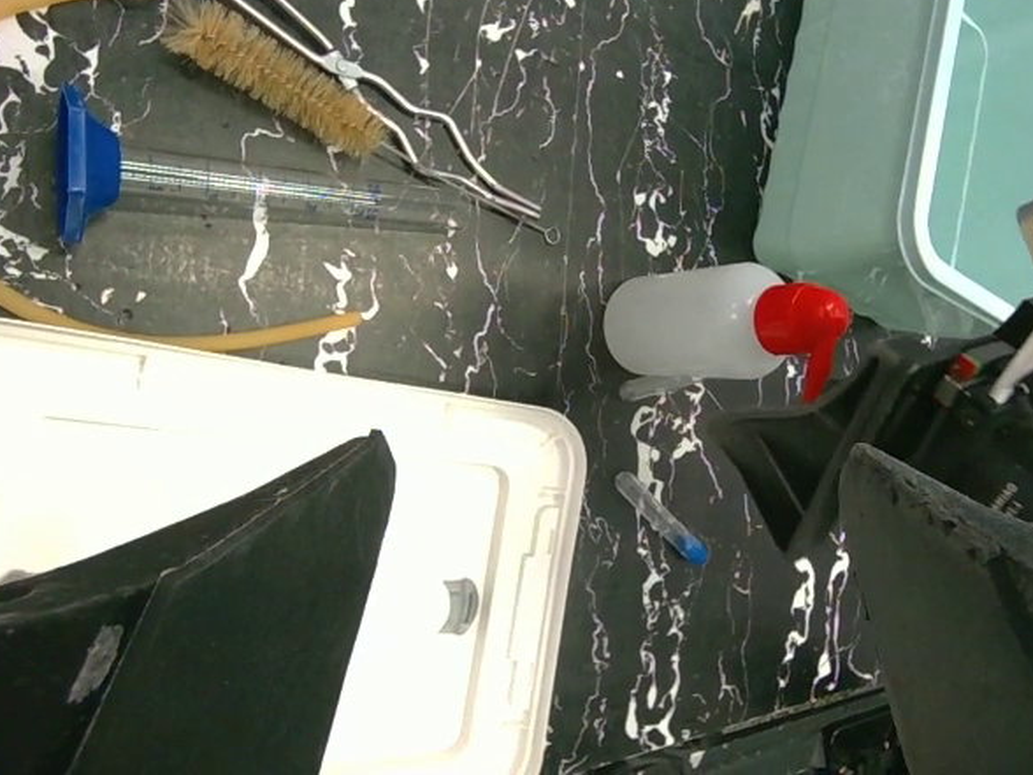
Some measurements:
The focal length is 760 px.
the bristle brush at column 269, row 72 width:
2.8 centimetres
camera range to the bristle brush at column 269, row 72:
32.3 centimetres
